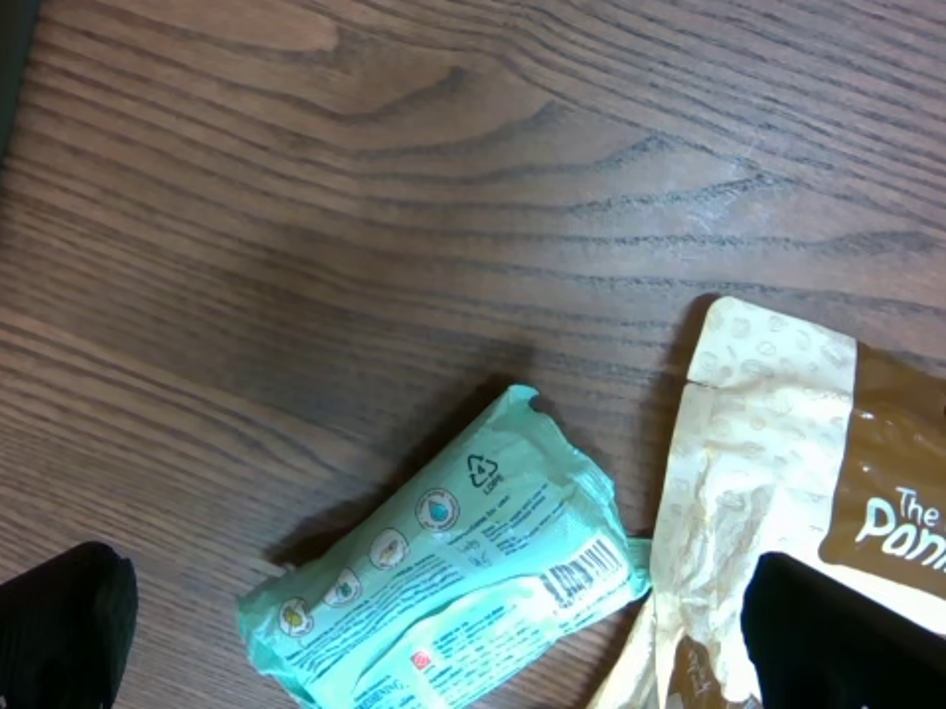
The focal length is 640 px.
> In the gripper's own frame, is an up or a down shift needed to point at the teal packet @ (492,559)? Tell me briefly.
It's down in the gripper's frame.
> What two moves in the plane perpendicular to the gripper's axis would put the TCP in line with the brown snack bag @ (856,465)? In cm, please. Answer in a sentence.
The gripper should go 11.6 cm to the right and 3.1 cm down.
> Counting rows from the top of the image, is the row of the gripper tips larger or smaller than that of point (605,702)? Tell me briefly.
The row number is smaller for the gripper tips.
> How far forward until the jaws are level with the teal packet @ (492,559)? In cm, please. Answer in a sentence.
Counting only the direction the gripper points, the teal packet @ (492,559) is ahead of the jaw tips by 7.7 cm.
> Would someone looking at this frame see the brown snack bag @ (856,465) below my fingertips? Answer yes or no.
No.
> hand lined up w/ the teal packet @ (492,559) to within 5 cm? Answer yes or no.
no
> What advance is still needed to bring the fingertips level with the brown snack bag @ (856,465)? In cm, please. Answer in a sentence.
In the gripper's forward direction, the gap from the tips to the brown snack bag @ (856,465) measures 7.2 cm.
